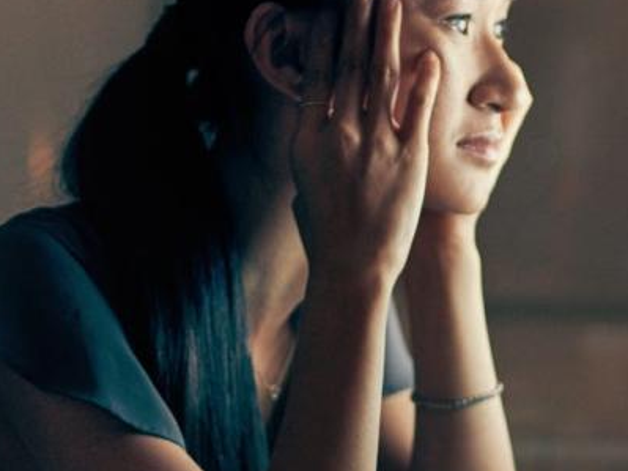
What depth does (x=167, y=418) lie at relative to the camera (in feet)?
3.40

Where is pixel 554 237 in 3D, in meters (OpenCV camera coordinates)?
(0.37, 0.00, 2.68)

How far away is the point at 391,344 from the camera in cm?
138

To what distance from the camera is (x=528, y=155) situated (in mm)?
2666

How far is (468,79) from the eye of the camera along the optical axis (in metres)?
1.18

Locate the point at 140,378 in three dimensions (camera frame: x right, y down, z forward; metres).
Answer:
(-0.10, 0.09, 1.04)

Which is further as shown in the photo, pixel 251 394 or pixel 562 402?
pixel 562 402

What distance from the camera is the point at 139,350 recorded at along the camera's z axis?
114 cm

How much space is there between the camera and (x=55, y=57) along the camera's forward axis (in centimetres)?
217

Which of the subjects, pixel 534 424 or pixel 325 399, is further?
pixel 534 424

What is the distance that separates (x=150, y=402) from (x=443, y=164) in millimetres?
311

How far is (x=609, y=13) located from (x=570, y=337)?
505 millimetres

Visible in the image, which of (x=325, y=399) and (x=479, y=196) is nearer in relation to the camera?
(x=325, y=399)

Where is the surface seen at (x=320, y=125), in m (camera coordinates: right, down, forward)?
(0.00, -0.07, 1.09)

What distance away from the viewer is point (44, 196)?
1.43 meters

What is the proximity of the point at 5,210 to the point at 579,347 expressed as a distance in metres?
0.95

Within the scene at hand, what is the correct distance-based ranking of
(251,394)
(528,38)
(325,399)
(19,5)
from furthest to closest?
(528,38), (19,5), (251,394), (325,399)

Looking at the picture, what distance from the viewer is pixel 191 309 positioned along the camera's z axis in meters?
1.16

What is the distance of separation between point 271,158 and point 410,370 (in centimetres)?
24

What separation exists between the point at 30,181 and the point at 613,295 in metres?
0.99

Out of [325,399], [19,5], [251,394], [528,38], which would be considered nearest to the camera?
[325,399]

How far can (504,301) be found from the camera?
8.81ft

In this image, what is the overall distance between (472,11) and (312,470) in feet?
1.20
